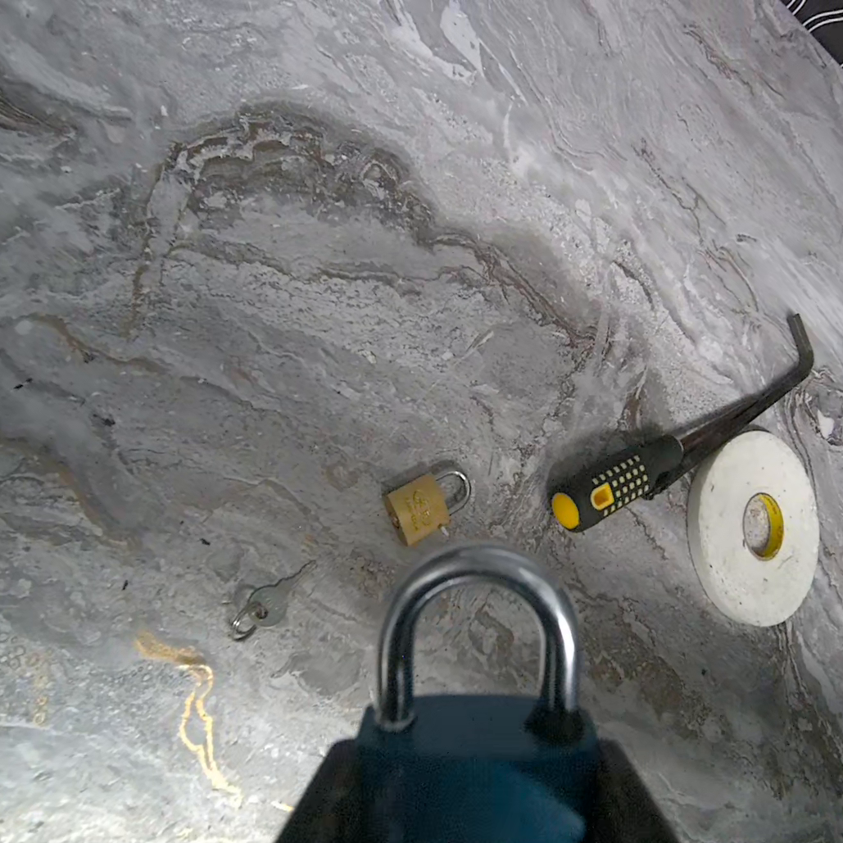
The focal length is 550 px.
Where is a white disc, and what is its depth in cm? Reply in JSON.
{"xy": [752, 479], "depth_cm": 36.3}
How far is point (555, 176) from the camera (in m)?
0.320
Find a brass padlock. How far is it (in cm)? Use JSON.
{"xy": [419, 509], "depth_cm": 25.2}
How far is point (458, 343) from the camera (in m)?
0.281
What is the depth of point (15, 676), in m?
0.188
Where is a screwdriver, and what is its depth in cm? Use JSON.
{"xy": [637, 473], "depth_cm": 29.6}
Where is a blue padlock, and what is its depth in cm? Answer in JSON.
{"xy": [479, 769], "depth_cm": 7.9}
